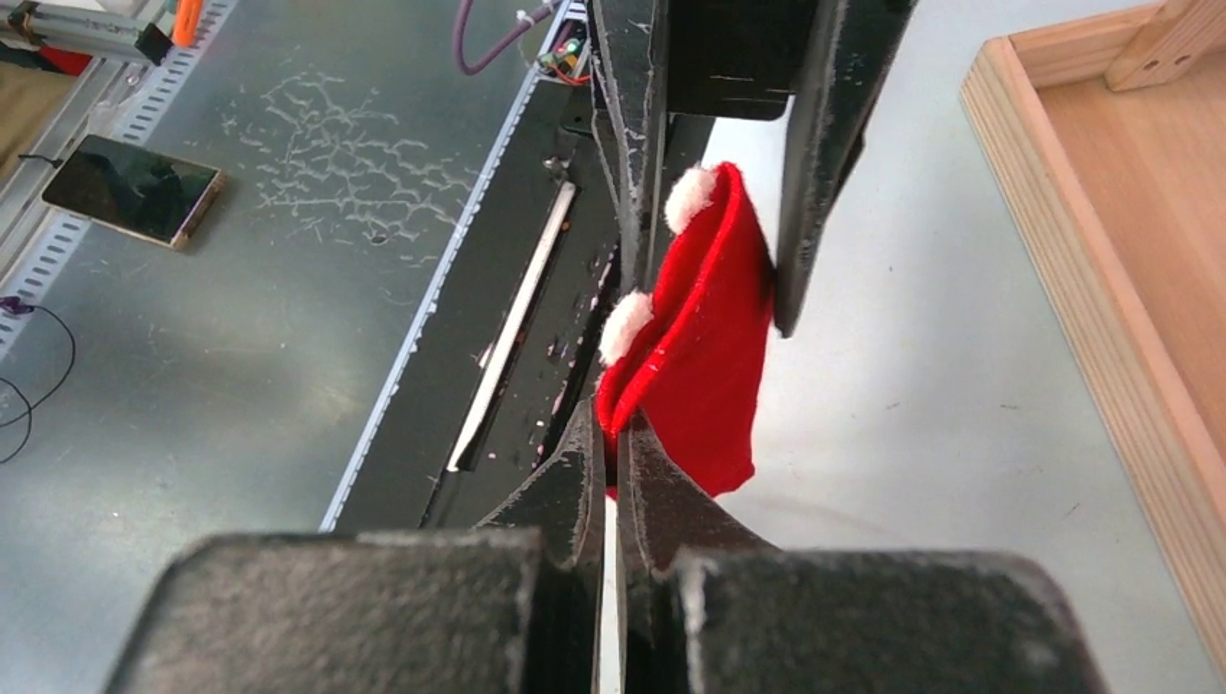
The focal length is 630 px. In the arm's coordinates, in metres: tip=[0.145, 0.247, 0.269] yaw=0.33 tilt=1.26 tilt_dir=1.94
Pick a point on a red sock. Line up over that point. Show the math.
Red sock: pixel (683, 340)
Spot straight below the gripper: (611, 417)
Offset right in the picture ≈ 0.017 m
Offset up in the picture ≈ 0.008 m
Picture right, in the arm's axes = (cos(yaw), sin(yaw)) = (cos(0.33), sin(0.33)) = (0.946, 0.324)
Picture up, in the arm's axes = (-sin(yaw), cos(yaw)) = (-0.324, 0.946)
Move = offset right × picture right + offset up × picture up = 0.017 × (0.946, 0.324) + 0.008 × (-0.324, 0.946) = (0.013, 0.013) m
New position = tip + move = (0.145, 0.247) + (0.013, 0.013) = (0.158, 0.260) m
Length of the move = √(0.013² + 0.013²) = 0.018 m
Already lined up (within 0.02 m)? 0.018 < 0.02, so yes
